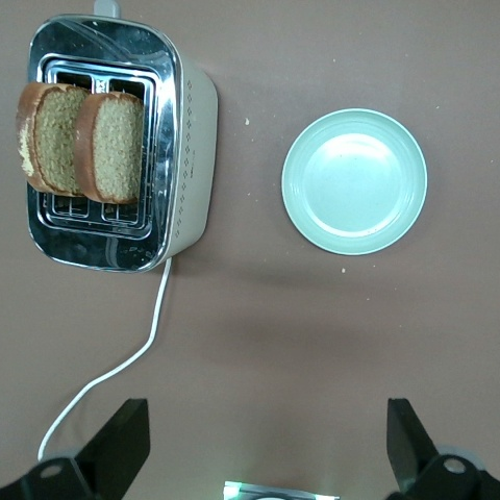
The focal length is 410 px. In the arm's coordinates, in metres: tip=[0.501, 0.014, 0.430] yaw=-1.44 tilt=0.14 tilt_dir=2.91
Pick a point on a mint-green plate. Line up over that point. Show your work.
Mint-green plate: at (355, 181)
Spot straight below the gripper: (302, 234)
Error right in the image ≈ 0.076 m
Error up in the image ≈ 0.072 m
Image right, in the arm's axes = (cos(yaw), sin(yaw)) = (cos(-1.44), sin(-1.44)) = (0.130, -0.991)
Image up, in the arm's axes = (-sin(yaw), cos(yaw)) = (0.991, 0.130)
Move = error right × image right + error up × image up = 0.076 × (0.130, -0.991) + 0.072 × (0.991, 0.130) = (0.081, -0.066) m
Target = tip + move = (0.501, 0.014) + (0.081, -0.066) = (0.582, -0.052) m
Length of the move = √(0.081² + (-0.066)²) = 0.104 m
Lined up before the move (within 0.02 m)? 0.104 ≥ 0.02, so no
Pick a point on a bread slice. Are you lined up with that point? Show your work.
Bread slice: at (109, 120)
Spot straight below the gripper: (302, 234)
Error right in the image ≈ -0.169 m
Error up in the image ≈ 0.141 m
Image right, in the arm's axes = (cos(yaw), sin(yaw)) = (cos(-1.44), sin(-1.44)) = (0.130, -0.991)
Image up, in the arm's axes = (-sin(yaw), cos(yaw)) = (0.991, 0.130)
Move = error right × image right + error up × image up = -0.169 × (0.130, -0.991) + 0.141 × (0.991, 0.130) = (0.118, 0.186) m
Target = tip + move = (0.501, 0.014) + (0.118, 0.186) = (0.619, 0.200) m
Length of the move = √(0.118² + 0.186²) = 0.220 m
Lined up (within 0.02 m)? 0.220 ≥ 0.02, so no
